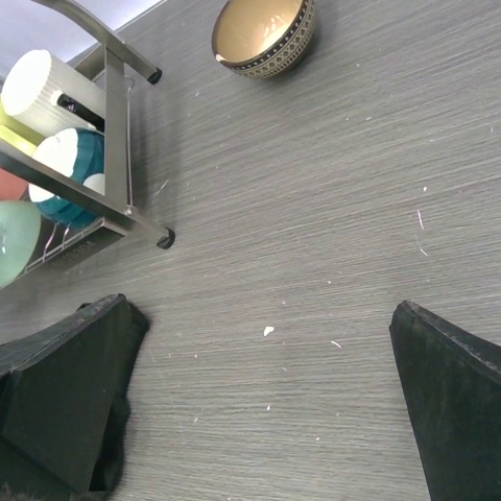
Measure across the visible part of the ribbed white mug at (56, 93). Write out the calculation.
True size ≈ 8.3 cm
Endpoints: (33, 129), (74, 68)
Size in pixels = √((74 − 33)² + (129 − 68)²) = 73 px
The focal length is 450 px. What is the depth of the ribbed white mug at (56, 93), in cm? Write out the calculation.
Distance = focal length × true size / size in pixels = 450 × 8.3 / 73 = 51.2 cm
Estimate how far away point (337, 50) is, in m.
0.441
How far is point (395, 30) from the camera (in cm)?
40.8
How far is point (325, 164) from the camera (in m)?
0.406
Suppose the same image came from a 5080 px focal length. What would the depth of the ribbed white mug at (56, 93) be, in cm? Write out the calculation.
Distance = focal length × true size / size in pixels = 5080 × 8.3 / 73 = 577.6 cm
